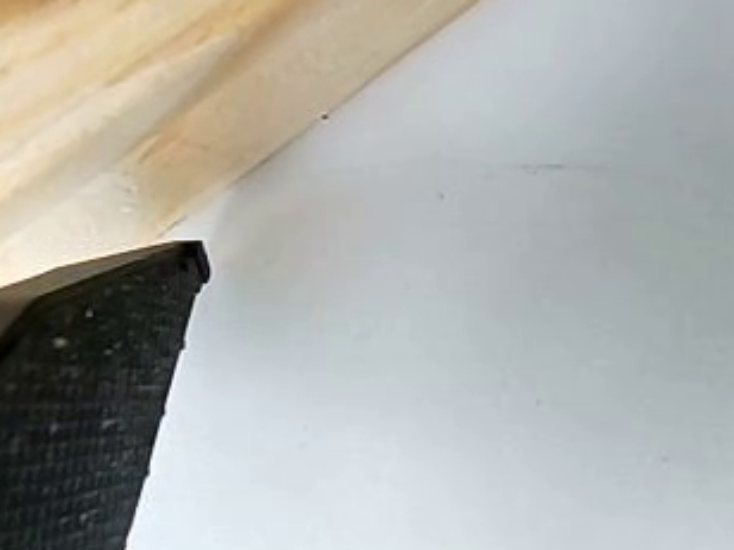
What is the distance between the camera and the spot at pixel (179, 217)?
12.0 centimeters from the camera.
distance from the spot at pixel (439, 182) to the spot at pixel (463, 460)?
4.2 centimeters or so.
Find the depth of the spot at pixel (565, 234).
Somewhere near 10.6 centimeters.
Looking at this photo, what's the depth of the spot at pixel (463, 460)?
10.3 centimeters.
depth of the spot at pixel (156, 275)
The camera is 8.8 centimeters from the spot at pixel (156, 275).
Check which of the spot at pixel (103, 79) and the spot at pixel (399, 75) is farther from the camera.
The spot at pixel (399, 75), by depth.
